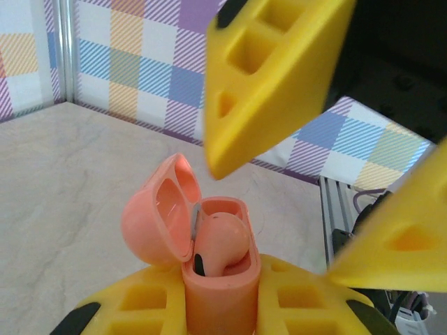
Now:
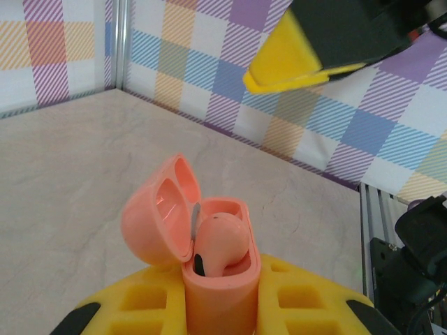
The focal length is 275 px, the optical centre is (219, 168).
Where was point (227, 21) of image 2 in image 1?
[176, 27]
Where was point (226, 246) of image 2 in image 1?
moved
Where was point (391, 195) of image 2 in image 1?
[348, 186]
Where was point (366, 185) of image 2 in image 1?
[325, 178]
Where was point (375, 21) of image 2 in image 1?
moved
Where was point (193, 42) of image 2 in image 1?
[143, 49]
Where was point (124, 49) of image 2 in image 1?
[71, 60]
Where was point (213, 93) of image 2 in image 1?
[169, 99]
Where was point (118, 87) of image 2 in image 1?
[69, 100]
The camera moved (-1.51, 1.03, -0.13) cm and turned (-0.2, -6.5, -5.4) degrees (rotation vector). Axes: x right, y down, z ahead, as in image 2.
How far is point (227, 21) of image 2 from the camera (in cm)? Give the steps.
Match in image 1: (176, 27)
Lens distortion: small
Without the rotation = (176, 27) rotated by (0.2, 6.5, 5.4) degrees = (221, 25)
Shift in x = 221 - 227 = -6 px, too small to triangulate
Depth ~ 65.1 cm
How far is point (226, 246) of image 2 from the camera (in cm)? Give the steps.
Match in image 1: it moved, so can't triangulate
Depth ~ 7.2 cm
